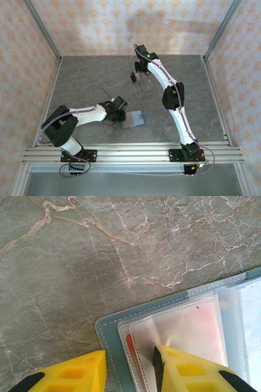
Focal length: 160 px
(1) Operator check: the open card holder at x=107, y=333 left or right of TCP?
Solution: left
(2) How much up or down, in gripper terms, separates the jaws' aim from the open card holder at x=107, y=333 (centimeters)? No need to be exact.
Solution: up 1 cm
